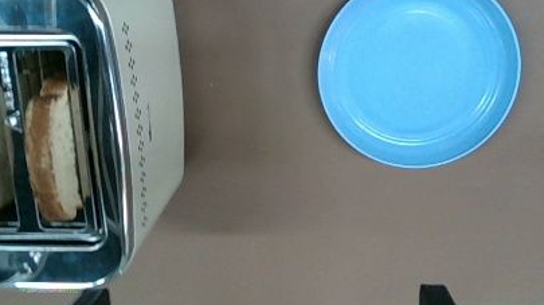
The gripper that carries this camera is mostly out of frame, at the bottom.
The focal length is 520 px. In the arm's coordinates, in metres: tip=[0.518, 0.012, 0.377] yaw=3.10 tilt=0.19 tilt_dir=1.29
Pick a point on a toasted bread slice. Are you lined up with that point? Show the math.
Toasted bread slice: pixel (50, 144)
Where the gripper would land: (308, 57)
Gap right in the image: about -0.162 m
Gap up in the image: about -0.014 m
Image right, in the arm's axes = (cos(yaw), sin(yaw)) = (cos(3.10), sin(3.10)) = (-0.999, 0.042)
Image up, in the arm's axes = (-sin(yaw), cos(yaw)) = (-0.042, -0.999)
Move = gap right * image right + gap up * image up = -0.162 * (-0.999, 0.042) + (-0.014) * (-0.042, -0.999) = (0.162, 0.007) m
Target = tip + move = (0.518, 0.012) + (0.162, 0.007) = (0.680, 0.019) m
Distance to move = sqrt(0.162^2 + 0.007^2) = 0.162 m
Lined up (within 0.02 m)? 0.162 >= 0.02, so no
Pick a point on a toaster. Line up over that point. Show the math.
Toaster: pixel (20, 19)
Where the gripper would land: (308, 57)
Gap right in the image: about -0.187 m
Gap up in the image: about 0.064 m
Image right, in the arm's axes = (cos(yaw), sin(yaw)) = (cos(3.10), sin(3.10)) = (-0.999, 0.042)
Image up, in the arm's axes = (-sin(yaw), cos(yaw)) = (-0.042, -0.999)
Move = gap right * image right + gap up * image up = -0.187 * (-0.999, 0.042) + 0.064 * (-0.042, -0.999) = (0.184, -0.072) m
Target = tip + move = (0.518, 0.012) + (0.184, -0.072) = (0.702, -0.060) m
Distance to move = sqrt(0.184^2 + (-0.072)^2) = 0.198 m
Already lined up (within 0.02 m)? 0.198 >= 0.02, so no
